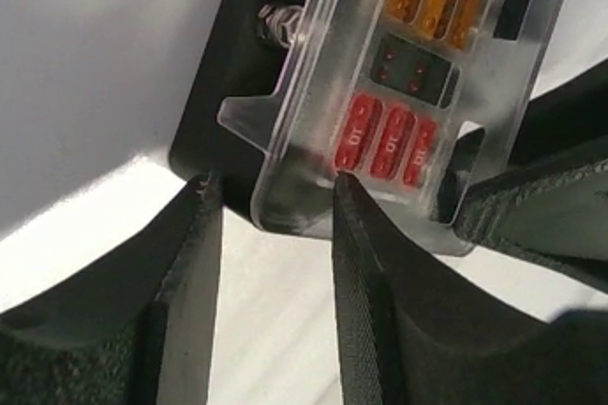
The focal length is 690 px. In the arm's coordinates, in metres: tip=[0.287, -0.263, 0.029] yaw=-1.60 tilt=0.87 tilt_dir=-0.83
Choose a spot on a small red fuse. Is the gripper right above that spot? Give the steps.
Small red fuse: pixel (365, 110)
Spot straight below the gripper: (249, 182)
Gap right in the picture ~ 0.025 m
Gap up in the picture ~ 0.014 m
Picture right, in the arm's axes = (cos(yaw), sin(yaw)) = (cos(-1.60), sin(-1.60)) = (-0.029, -1.000)
Picture up, in the arm's axes = (-sin(yaw), cos(yaw)) = (1.000, -0.029)
Move = gap right * picture right + gap up * picture up = 0.025 * (-0.029, -1.000) + 0.014 * (1.000, -0.029) = (0.013, -0.025) m
Target = tip + move = (0.287, -0.263) + (0.013, -0.025) = (0.300, -0.288) m
Length of the move = sqrt(0.013**2 + (-0.025)**2) = 0.028 m
Lined up (within 0.02 m)? 0.028 >= 0.02, so no
